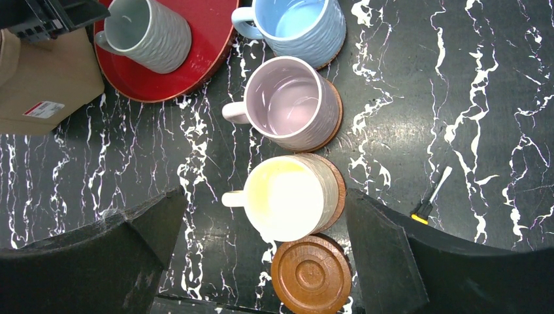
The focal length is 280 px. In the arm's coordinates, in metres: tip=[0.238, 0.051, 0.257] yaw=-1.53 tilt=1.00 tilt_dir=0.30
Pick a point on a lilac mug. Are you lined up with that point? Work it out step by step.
Lilac mug: at (291, 106)
Going straight down, the gripper lands at: (325, 187)
Gap right in the picture ≈ -0.057 m
Gap up in the picture ≈ 0.107 m
Picture right, in the arm's axes = (cos(yaw), sin(yaw)) = (cos(-1.53), sin(-1.53)) = (0.041, -0.999)
Picture up, in the arm's axes = (-sin(yaw), cos(yaw)) = (0.999, 0.041)
Move = gap right * picture right + gap up * picture up = -0.057 * (0.041, -0.999) + 0.107 * (0.999, 0.041) = (0.105, 0.061) m
Target = tip + move = (0.238, 0.051) + (0.105, 0.061) = (0.343, 0.112) m
Distance to move = sqrt(0.105^2 + 0.061^2) = 0.121 m
Lined up (within 0.02 m)? 0.121 >= 0.02, so no
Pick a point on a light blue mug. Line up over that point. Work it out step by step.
Light blue mug: at (298, 40)
Going straight down, the gripper lands at: (325, 187)
Gap right in the picture ≈ -0.024 m
Gap up in the picture ≈ 0.160 m
Picture right, in the arm's axes = (cos(yaw), sin(yaw)) = (cos(-1.53), sin(-1.53)) = (0.041, -0.999)
Picture up, in the arm's axes = (-sin(yaw), cos(yaw)) = (0.999, 0.041)
Move = gap right * picture right + gap up * picture up = -0.024 * (0.041, -0.999) + 0.160 * (0.999, 0.041) = (0.159, 0.031) m
Target = tip + move = (0.238, 0.051) + (0.159, 0.031) = (0.397, 0.082) m
Distance to move = sqrt(0.159^2 + 0.031^2) = 0.162 m
Already lined up (within 0.02 m)? 0.162 >= 0.02, so no
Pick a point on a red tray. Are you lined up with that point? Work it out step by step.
Red tray: at (147, 86)
Going straight down, the gripper lands at: (325, 187)
Gap right in the picture ≈ -0.327 m
Gap up in the picture ≈ 0.174 m
Picture right, in the arm's axes = (cos(yaw), sin(yaw)) = (cos(-1.53), sin(-1.53)) = (0.041, -0.999)
Picture up, in the arm's axes = (-sin(yaw), cos(yaw)) = (0.999, 0.041)
Move = gap right * picture right + gap up * picture up = -0.327 * (0.041, -0.999) + 0.174 * (0.999, 0.041) = (0.160, 0.334) m
Target = tip + move = (0.238, 0.051) + (0.160, 0.334) = (0.398, 0.385) m
Distance to move = sqrt(0.160^2 + 0.334^2) = 0.370 m
Lined up (within 0.02 m)? 0.370 >= 0.02, so no
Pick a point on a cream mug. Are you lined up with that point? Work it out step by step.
Cream mug: at (287, 199)
Going straight down, the gripper lands at: (325, 187)
Gap right in the picture ≈ -0.050 m
Gap up in the picture ≈ -0.014 m
Picture right, in the arm's axes = (cos(yaw), sin(yaw)) = (cos(-1.53), sin(-1.53)) = (0.041, -0.999)
Picture up, in the arm's axes = (-sin(yaw), cos(yaw)) = (0.999, 0.041)
Move = gap right * picture right + gap up * picture up = -0.050 * (0.041, -0.999) + (-0.014) * (0.999, 0.041) = (-0.016, 0.049) m
Target = tip + move = (0.238, 0.051) + (-0.016, 0.049) = (0.222, 0.100) m
Distance to move = sqrt((-0.016)^2 + 0.049^2) = 0.052 m
Lined up (within 0.02 m)? 0.052 >= 0.02, so no
